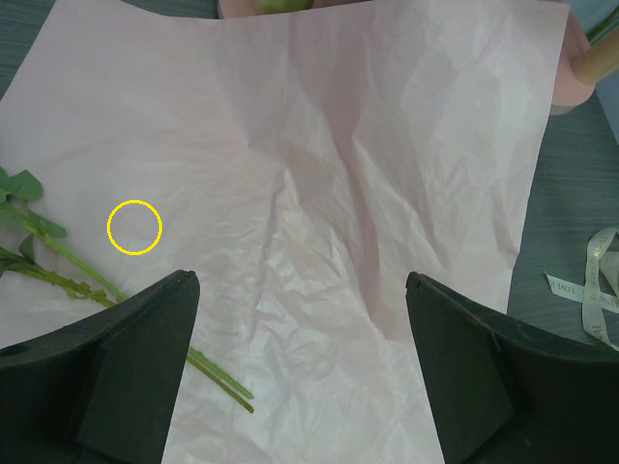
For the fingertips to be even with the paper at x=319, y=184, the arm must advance 22.0 centimetres.
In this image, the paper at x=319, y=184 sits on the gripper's right.
